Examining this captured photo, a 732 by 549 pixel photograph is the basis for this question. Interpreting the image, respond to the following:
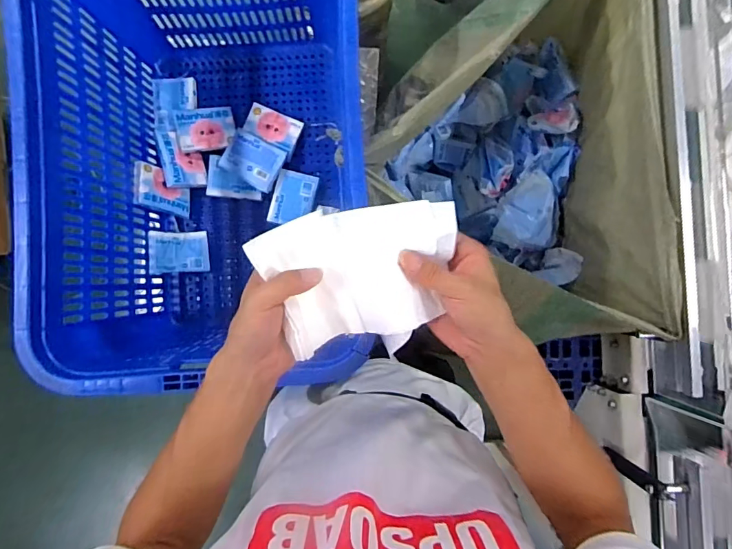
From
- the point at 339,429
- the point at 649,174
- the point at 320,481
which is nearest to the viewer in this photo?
the point at 320,481

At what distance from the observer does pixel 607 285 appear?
709 mm

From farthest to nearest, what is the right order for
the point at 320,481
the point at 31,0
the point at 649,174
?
the point at 31,0, the point at 649,174, the point at 320,481

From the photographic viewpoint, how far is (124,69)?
929 mm

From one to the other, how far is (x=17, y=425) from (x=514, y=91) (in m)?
2.411

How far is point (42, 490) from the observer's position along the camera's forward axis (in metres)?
2.049

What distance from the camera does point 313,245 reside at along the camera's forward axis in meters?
0.398

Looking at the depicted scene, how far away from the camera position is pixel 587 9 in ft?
2.552

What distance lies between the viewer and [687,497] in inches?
23.30

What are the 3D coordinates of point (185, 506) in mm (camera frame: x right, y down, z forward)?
(-170, 218, 418)

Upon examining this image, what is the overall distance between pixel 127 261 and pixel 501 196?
29.74 inches

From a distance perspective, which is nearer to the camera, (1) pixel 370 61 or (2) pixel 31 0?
(2) pixel 31 0

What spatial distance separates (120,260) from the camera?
85.8 cm

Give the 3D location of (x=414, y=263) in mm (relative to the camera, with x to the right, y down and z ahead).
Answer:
(42, -10, 384)

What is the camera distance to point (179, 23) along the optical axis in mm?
960

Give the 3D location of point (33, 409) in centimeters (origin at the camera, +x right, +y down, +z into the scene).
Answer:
(-152.0, 61.8, 203.1)

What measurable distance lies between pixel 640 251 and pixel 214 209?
2.823 feet

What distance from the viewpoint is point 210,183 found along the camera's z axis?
998 mm

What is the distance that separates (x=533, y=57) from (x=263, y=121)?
0.597m

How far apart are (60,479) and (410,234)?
8.055 ft

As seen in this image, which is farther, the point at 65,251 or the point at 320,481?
the point at 65,251

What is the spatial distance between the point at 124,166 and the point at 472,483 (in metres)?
0.853
